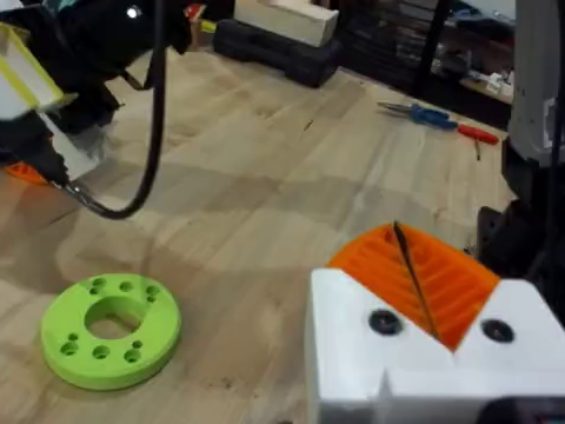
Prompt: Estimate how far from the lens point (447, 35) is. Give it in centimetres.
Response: Estimated at 192.7 cm.

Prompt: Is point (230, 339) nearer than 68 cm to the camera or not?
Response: Yes.

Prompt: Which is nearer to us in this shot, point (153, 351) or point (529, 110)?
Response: I'd say point (153, 351).

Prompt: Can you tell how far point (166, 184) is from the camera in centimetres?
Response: It's about 47.6 cm away.

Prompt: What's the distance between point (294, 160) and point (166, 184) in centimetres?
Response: Approximately 18.6 cm.

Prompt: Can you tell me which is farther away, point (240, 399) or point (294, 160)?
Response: Point (294, 160) is further.

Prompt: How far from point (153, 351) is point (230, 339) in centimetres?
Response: roughly 6.4 cm

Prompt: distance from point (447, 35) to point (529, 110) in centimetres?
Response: It comes to 178.0 cm.

